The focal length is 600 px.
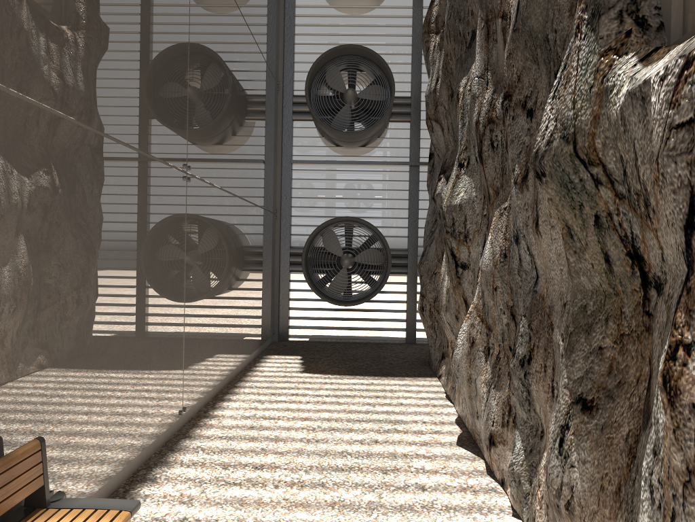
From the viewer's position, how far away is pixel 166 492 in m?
4.39

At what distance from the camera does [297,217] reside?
1222 cm

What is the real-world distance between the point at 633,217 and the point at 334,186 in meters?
9.94

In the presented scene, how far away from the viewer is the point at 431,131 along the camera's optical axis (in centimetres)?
944

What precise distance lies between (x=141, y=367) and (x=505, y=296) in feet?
9.68

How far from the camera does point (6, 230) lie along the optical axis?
116 inches

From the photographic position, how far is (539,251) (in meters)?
3.88

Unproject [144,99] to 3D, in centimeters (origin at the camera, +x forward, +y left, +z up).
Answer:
(475, 160, 127)

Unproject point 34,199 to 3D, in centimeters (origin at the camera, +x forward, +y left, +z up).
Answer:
(321, 166, 33)

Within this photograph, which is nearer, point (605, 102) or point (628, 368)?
point (605, 102)

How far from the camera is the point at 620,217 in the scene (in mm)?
2558

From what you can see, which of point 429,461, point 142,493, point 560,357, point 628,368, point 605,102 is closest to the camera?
point 605,102

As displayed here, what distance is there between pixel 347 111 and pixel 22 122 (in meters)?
8.56

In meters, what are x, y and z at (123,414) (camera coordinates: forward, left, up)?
(4.46, 1.66, -1.14)

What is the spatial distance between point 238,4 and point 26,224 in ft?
19.6

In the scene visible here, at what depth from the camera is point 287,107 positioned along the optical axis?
12063 mm

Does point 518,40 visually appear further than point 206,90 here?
No

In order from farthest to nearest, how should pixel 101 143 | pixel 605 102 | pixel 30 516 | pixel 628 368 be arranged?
pixel 101 143
pixel 30 516
pixel 628 368
pixel 605 102

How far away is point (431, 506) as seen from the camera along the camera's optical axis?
13.9ft

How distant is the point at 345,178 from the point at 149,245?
7571 mm

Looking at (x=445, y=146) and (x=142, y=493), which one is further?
(x=445, y=146)

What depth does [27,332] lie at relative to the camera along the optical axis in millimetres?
3160

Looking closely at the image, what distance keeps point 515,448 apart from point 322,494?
1434 millimetres
